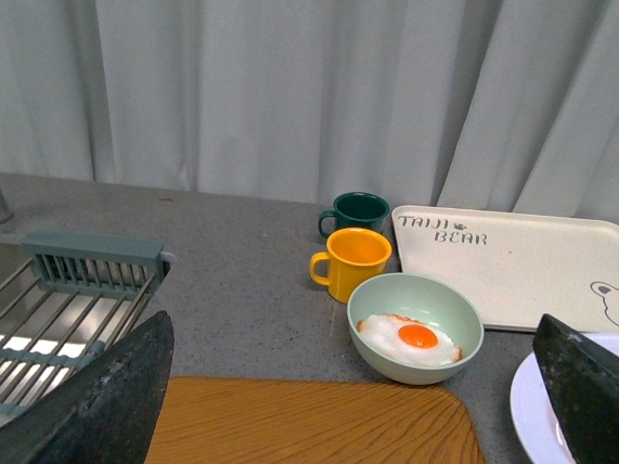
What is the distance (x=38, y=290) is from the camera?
0.606 meters

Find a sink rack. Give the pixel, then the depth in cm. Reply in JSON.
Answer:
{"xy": [63, 296], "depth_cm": 60.3}

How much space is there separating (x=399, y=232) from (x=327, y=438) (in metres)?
0.373

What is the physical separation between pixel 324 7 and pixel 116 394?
60.6 centimetres

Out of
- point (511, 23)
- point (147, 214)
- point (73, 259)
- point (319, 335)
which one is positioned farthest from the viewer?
point (147, 214)

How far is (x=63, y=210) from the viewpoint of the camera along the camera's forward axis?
69.0 cm

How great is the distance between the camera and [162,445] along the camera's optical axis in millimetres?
344

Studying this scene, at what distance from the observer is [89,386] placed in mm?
71

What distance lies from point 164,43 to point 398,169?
396mm

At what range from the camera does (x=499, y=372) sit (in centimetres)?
44.7

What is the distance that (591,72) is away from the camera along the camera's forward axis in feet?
1.858

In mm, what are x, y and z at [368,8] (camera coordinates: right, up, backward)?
(78, 296, -581)

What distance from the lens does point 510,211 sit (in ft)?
2.346

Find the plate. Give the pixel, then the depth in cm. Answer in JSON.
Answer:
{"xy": [533, 416], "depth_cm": 36.2}

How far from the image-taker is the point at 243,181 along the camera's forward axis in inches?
28.97

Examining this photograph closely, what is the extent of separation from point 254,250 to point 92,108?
14.97 inches

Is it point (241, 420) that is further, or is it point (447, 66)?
point (447, 66)

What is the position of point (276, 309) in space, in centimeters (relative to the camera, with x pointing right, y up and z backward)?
(-3.8, -9.1, -50.8)

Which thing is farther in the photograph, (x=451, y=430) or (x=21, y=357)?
(x=21, y=357)
